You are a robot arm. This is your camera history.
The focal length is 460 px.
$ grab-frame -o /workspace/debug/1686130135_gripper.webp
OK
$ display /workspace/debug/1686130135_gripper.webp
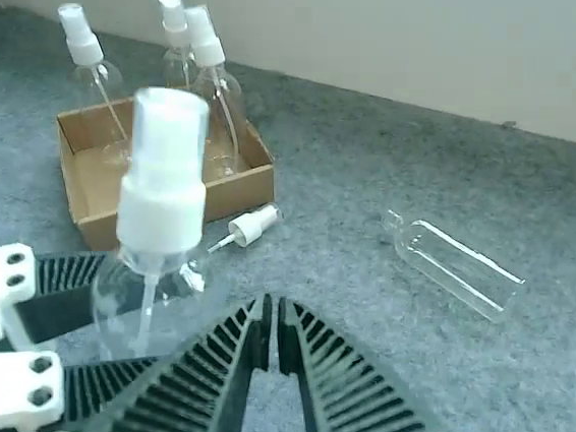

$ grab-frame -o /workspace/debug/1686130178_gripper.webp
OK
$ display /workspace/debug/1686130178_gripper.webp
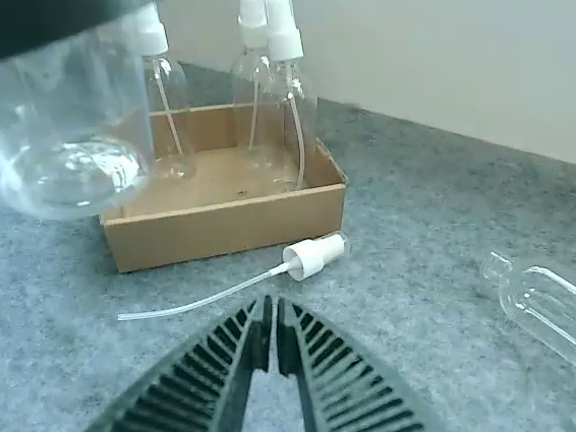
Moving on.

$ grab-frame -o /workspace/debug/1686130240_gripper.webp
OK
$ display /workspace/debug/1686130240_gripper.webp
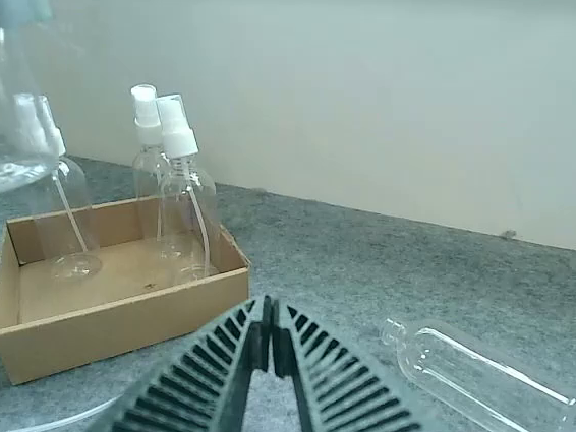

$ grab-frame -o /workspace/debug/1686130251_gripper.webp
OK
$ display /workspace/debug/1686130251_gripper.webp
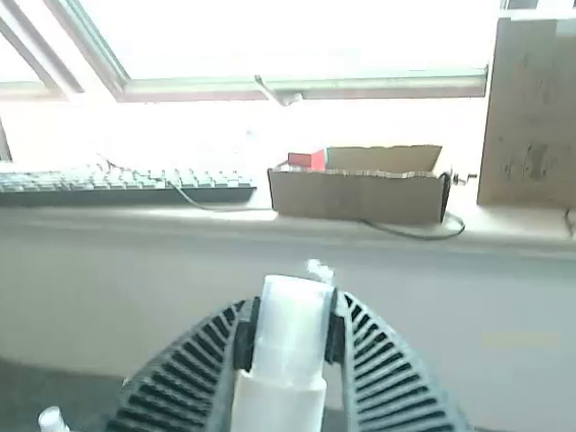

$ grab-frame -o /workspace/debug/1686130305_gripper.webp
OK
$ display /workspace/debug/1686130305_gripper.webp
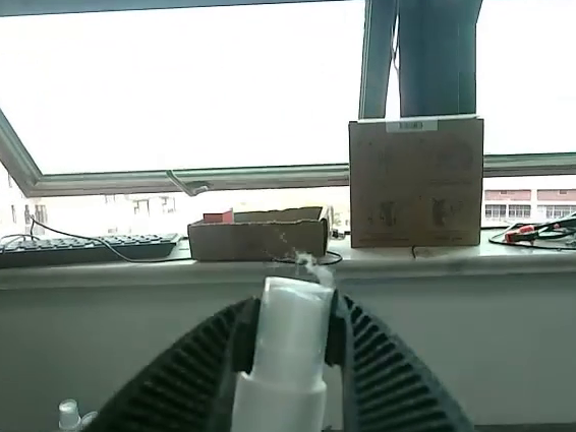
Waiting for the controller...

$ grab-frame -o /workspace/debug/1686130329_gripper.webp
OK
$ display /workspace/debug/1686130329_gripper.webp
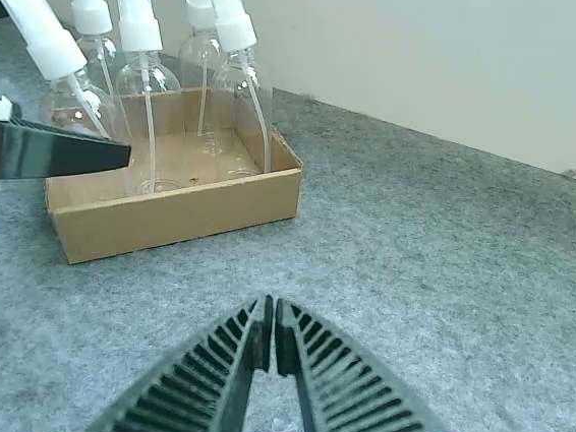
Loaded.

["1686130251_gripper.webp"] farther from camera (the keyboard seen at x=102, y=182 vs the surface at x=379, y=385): The keyboard seen at x=102, y=182
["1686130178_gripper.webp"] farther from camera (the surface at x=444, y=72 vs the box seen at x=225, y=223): The surface at x=444, y=72
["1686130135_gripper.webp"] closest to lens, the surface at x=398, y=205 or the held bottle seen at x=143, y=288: The held bottle seen at x=143, y=288
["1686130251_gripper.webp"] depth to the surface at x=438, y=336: 51.8 cm
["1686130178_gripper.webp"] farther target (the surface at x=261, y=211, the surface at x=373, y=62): The surface at x=373, y=62
